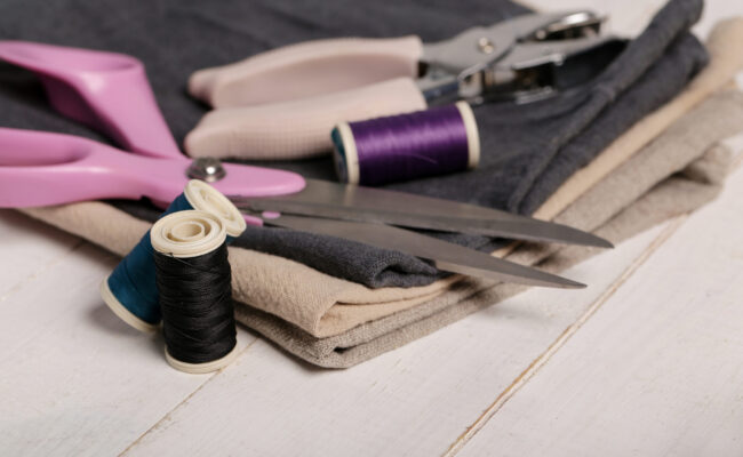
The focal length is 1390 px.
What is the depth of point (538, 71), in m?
0.535
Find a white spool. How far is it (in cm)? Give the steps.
Pixel: (188, 246)
Opposite edges: (185, 211), (202, 373)
Apparent span = sqrt((202 - 185)^2 + (373 - 211)^2) = 163 px
Actual span: about 4.6 cm
Distance = focal length * actual span / apparent span = 1390 * 4.6 / 163 = 39.2 cm
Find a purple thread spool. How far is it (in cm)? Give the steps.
Pixel: (407, 145)
Opposite edges: (334, 158), (478, 135)
Apparent span = sqrt((478 - 334)^2 + (158 - 135)^2) = 146 px
Actual span: about 5.1 cm
Distance = focal length * actual span / apparent span = 1390 * 5.1 / 146 = 48.6 cm
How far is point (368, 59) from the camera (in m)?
0.528
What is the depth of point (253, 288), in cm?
42.6
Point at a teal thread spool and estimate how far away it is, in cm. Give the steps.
Pixel: (141, 264)
Opposite edges: (114, 313), (218, 191)
Apparent span = sqrt((218 - 114)^2 + (313 - 191)^2) = 160 px
Actual span: about 4.9 cm
Distance = focal length * actual span / apparent span = 1390 * 4.9 / 160 = 42.6 cm
